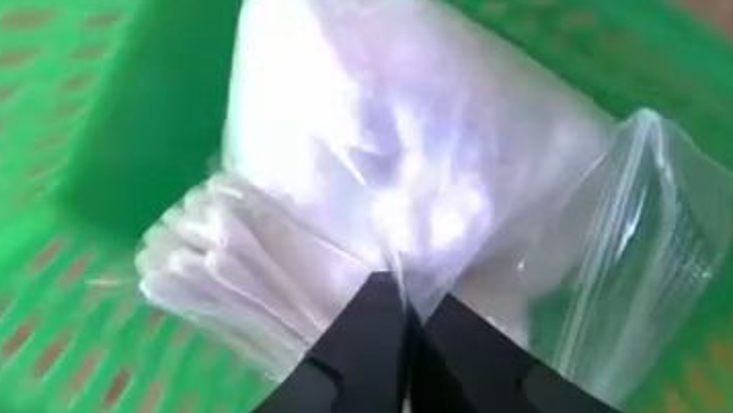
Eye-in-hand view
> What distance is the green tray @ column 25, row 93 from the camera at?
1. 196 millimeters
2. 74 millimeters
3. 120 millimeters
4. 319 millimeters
3.
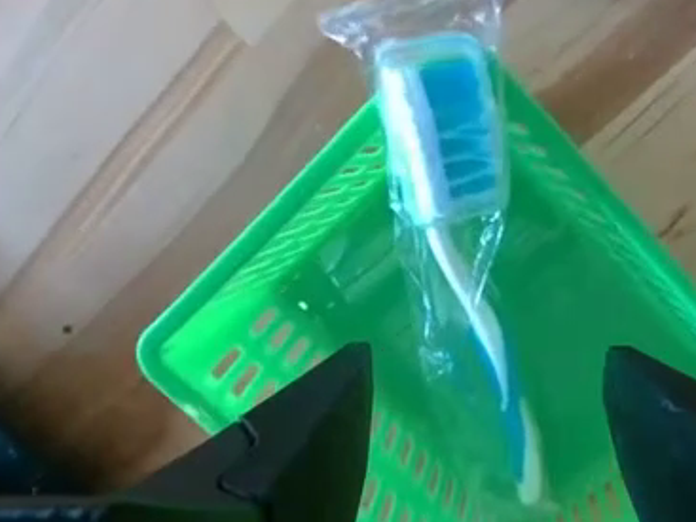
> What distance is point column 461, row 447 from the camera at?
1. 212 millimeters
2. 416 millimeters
1.
